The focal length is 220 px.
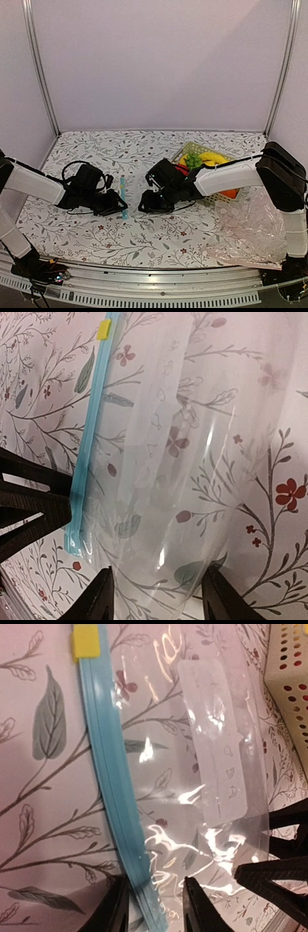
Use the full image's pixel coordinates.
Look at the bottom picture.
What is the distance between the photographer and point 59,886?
0.252 ft

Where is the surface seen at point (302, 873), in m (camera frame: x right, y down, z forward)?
(0.082, 0.054, 0.095)

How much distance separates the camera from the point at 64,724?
0.248ft

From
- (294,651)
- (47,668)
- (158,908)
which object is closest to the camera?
(47,668)

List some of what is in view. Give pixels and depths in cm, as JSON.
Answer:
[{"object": "zipper", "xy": [112, 804], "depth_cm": 8.9}]

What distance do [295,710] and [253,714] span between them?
7.1 centimetres

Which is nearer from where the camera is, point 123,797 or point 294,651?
point 123,797

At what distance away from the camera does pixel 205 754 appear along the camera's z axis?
0.128 metres

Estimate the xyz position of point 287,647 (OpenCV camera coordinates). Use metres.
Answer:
(0.137, -0.133, 0.167)

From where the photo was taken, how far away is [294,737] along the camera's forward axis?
229 millimetres

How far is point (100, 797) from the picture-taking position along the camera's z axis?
8.7 cm

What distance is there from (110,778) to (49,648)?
2.29 inches

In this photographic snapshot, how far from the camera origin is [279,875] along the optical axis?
0.102 meters

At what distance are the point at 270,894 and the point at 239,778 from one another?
83 millimetres

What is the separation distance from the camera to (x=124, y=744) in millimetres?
91

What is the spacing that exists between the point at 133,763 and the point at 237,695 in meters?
0.104

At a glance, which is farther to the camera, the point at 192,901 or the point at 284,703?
the point at 284,703

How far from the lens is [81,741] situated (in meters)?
0.081
